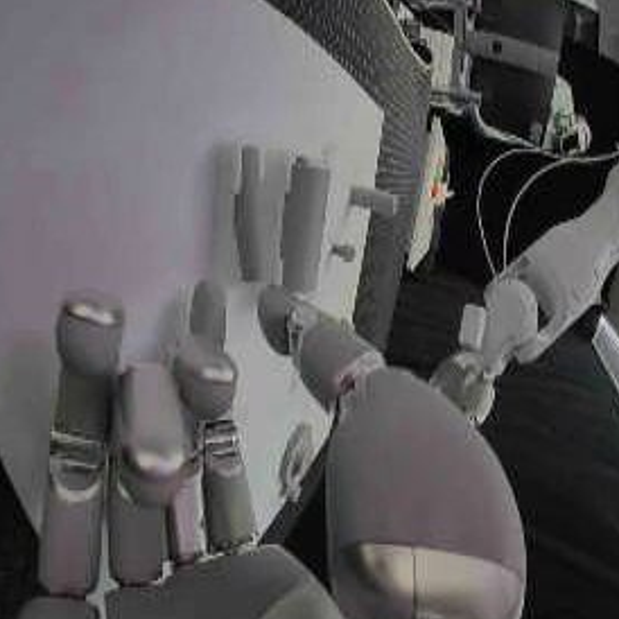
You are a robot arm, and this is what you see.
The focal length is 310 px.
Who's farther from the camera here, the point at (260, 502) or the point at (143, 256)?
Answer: That would be the point at (260, 502).
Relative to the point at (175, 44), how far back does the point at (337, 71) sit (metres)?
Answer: 0.123 m farther.
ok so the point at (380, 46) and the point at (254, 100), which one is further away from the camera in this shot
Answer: The point at (380, 46), by depth.
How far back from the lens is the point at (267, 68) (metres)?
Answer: It's roughly 0.145 m from the lens.
